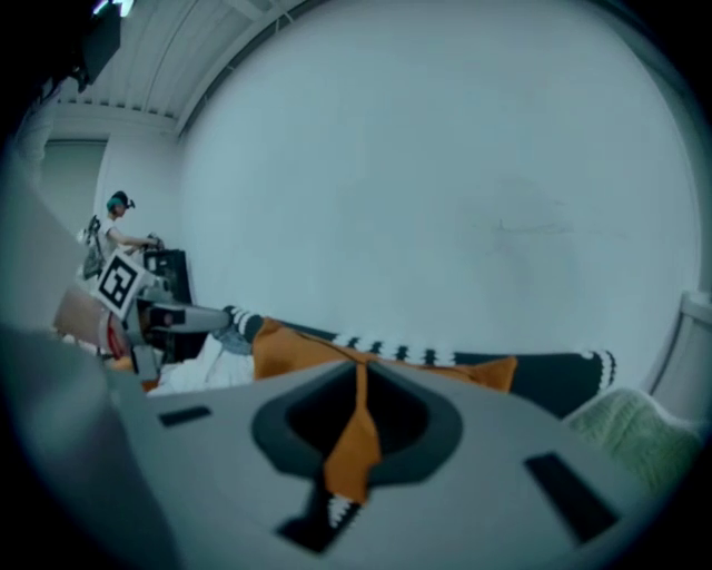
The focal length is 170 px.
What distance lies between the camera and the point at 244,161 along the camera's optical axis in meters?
0.62

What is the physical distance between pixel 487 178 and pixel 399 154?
21.8cm

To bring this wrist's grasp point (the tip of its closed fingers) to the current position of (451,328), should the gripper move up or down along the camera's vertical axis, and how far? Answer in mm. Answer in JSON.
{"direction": "down", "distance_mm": 66}

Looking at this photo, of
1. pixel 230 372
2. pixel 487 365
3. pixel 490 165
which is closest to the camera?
pixel 487 365

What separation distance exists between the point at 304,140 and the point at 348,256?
0.45 metres

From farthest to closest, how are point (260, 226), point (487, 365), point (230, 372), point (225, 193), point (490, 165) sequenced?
point (225, 193), point (260, 226), point (230, 372), point (490, 165), point (487, 365)

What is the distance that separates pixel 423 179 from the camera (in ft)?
1.15

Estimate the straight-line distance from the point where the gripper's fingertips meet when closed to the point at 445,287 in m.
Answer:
0.33

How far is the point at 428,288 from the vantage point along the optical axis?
378mm

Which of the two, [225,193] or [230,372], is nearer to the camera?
[230,372]

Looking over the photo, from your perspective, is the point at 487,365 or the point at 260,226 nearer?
the point at 487,365

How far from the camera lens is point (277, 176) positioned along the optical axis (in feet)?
1.75

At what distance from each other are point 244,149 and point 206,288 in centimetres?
96.5

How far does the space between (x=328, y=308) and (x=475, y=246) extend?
424mm

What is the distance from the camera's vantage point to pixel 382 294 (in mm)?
427

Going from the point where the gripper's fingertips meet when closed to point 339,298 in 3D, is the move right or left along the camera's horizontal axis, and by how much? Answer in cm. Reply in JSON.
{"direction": "left", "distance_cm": 5.3}

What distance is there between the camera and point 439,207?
1.134 feet

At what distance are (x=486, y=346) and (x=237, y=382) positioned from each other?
2.509ft

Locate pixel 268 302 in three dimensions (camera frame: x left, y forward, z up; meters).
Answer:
(0.373, 0.626, -0.094)

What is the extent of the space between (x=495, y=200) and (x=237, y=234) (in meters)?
0.97

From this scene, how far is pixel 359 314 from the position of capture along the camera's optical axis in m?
0.46

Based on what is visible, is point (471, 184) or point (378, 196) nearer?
point (471, 184)

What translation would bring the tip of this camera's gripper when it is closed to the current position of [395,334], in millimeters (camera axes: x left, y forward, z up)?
(-98, 317, -93)

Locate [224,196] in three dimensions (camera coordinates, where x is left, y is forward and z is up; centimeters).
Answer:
(75.8, 72.4, 45.9)

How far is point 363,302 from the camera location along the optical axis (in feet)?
1.48

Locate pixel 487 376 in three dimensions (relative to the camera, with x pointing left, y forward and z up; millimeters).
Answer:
(-193, 197, -149)

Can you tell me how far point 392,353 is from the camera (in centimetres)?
38.7
